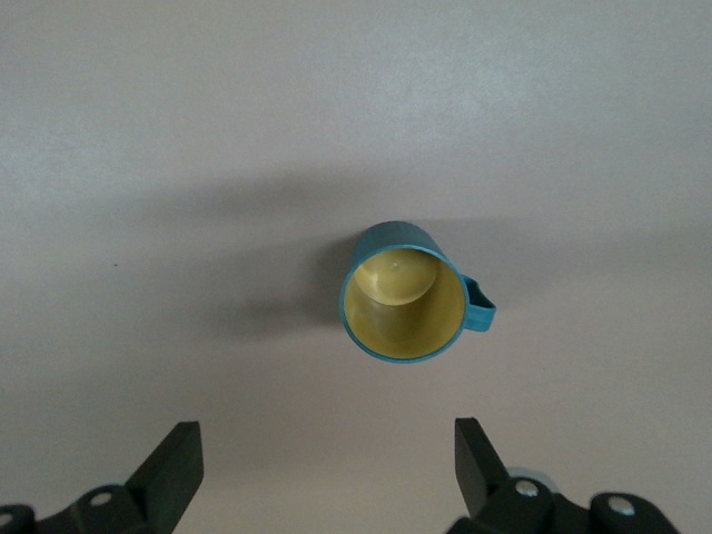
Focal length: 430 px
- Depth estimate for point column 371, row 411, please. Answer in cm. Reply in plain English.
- Point column 371, row 411 sits about 40.2 centimeters away.
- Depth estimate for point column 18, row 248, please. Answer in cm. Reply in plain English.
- Point column 18, row 248 sits about 36.7 centimeters away.
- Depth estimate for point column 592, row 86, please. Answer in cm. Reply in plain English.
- Point column 592, row 86 sits about 31.6 centimeters away.
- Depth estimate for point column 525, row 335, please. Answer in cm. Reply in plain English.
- Point column 525, row 335 sits about 37.5 centimeters away.
